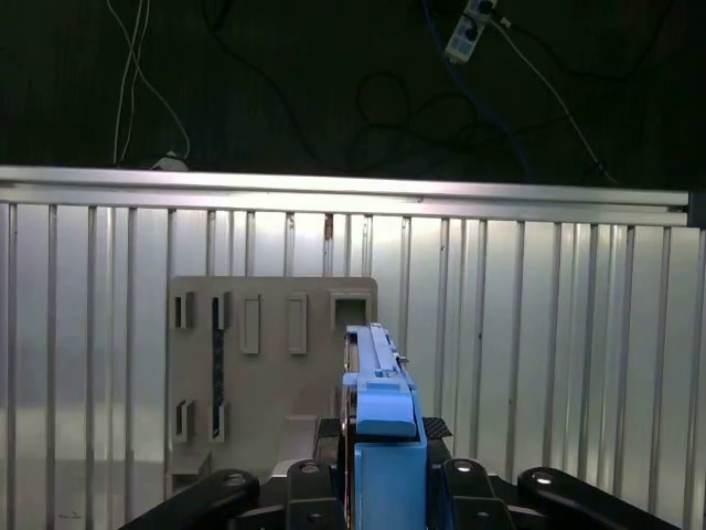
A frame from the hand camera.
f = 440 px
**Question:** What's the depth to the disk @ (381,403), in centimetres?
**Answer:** 13.0 centimetres

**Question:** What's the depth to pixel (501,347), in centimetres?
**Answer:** 45.6 centimetres

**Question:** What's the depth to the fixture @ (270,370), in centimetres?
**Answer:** 44.0 centimetres

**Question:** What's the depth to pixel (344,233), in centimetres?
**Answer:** 44.8 centimetres

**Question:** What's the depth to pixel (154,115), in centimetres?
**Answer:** 125.4 centimetres

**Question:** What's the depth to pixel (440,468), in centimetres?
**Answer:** 11.9 centimetres

